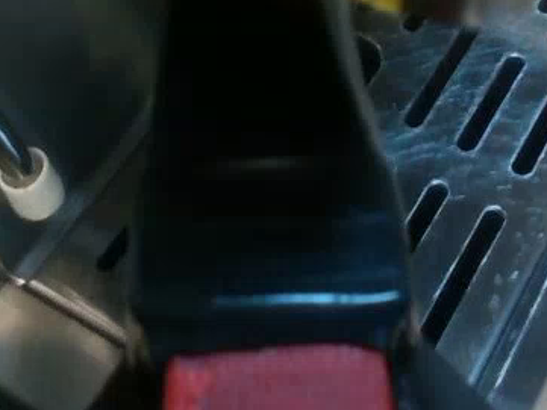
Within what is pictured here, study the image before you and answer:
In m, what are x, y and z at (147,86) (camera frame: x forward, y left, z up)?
(0.252, 0.035, 0.033)

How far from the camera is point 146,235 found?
85 mm

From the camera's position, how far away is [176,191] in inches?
3.45

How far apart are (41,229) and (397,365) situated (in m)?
0.154

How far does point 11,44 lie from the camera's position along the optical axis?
19.2 cm

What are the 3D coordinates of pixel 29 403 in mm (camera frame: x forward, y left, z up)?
(224, 60, -48)

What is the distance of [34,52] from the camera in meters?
0.200

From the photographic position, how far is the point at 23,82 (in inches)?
7.90

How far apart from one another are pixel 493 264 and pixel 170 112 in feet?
0.507

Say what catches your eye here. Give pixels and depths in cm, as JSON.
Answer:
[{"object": "handle", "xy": [264, 170], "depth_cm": 9.0}]

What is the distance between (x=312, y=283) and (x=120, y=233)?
0.531ft

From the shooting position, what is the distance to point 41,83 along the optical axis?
0.680 ft

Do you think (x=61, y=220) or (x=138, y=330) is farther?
(x=61, y=220)

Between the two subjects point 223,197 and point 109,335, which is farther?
point 109,335

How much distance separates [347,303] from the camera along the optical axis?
0.270 feet

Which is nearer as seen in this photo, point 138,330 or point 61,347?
point 138,330

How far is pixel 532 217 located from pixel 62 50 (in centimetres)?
12.4

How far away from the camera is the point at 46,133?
8.51 inches
